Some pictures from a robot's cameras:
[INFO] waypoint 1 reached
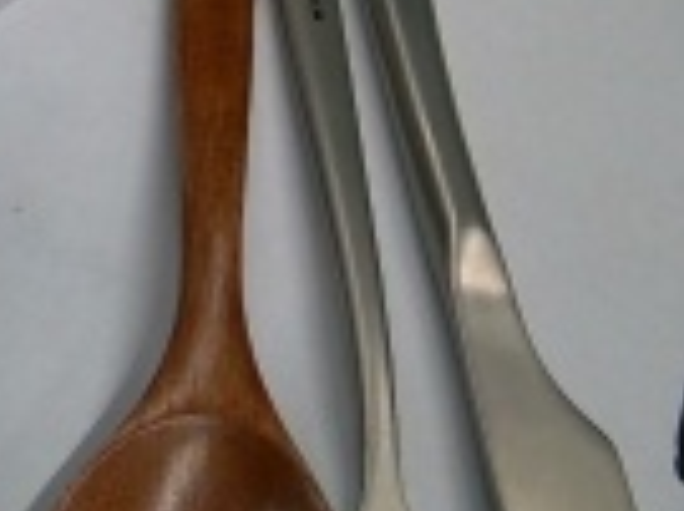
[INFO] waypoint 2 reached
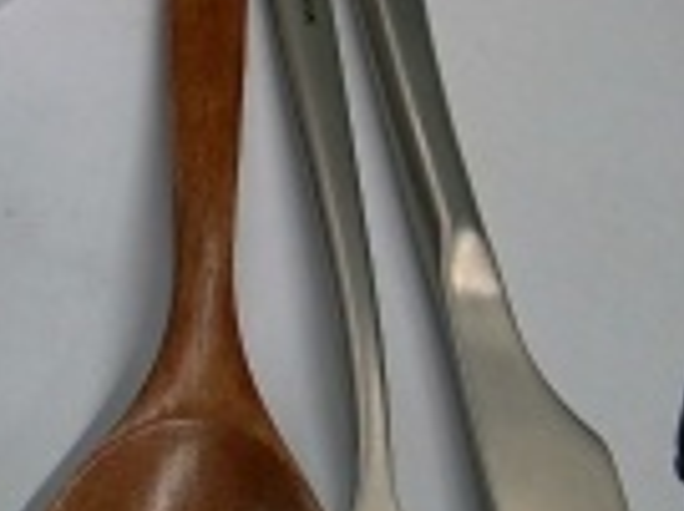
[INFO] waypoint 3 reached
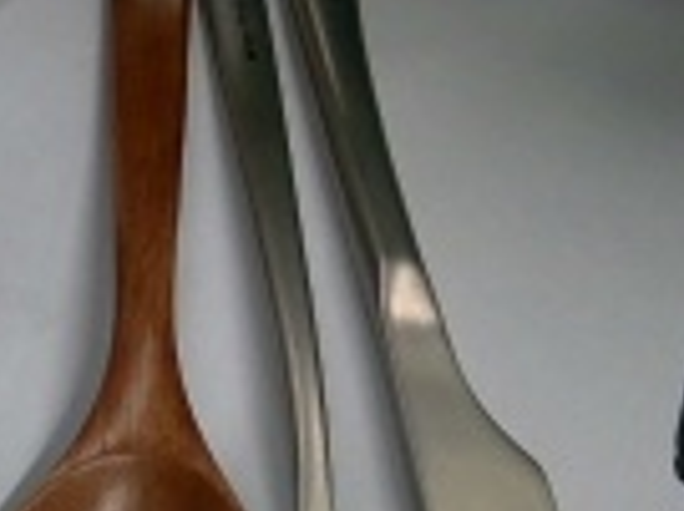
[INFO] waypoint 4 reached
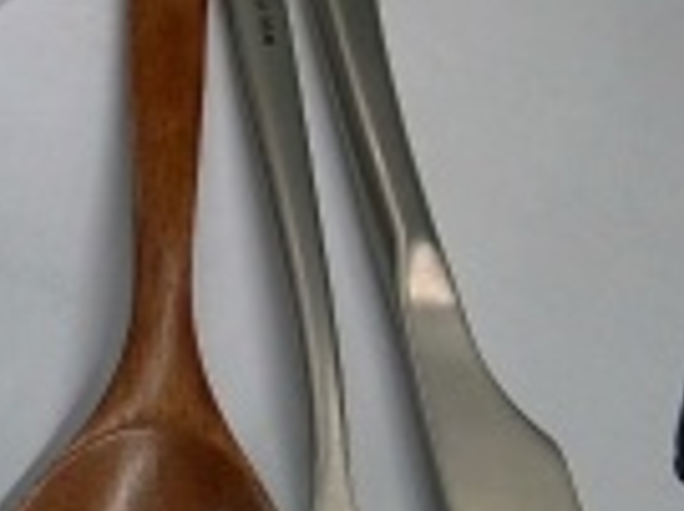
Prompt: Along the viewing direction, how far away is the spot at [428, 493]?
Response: Roughly 0.16m.

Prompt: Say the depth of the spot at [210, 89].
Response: Roughly 0.20m.

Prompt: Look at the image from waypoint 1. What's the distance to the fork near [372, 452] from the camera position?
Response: Roughly 0.16m.

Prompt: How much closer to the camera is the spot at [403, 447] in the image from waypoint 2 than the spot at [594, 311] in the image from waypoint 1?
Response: 0.03m.

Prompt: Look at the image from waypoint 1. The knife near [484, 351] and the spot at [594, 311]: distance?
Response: Roughly 0.03m.

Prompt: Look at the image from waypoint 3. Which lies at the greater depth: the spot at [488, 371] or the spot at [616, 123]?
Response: The spot at [616, 123].

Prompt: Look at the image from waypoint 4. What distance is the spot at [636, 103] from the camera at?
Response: Roughly 0.24m.

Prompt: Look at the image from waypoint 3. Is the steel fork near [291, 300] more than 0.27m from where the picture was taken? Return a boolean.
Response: False

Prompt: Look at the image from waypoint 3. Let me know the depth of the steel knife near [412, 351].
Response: Roughly 0.18m.

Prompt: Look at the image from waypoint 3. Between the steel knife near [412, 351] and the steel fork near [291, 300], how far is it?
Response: Roughly 0.02m.

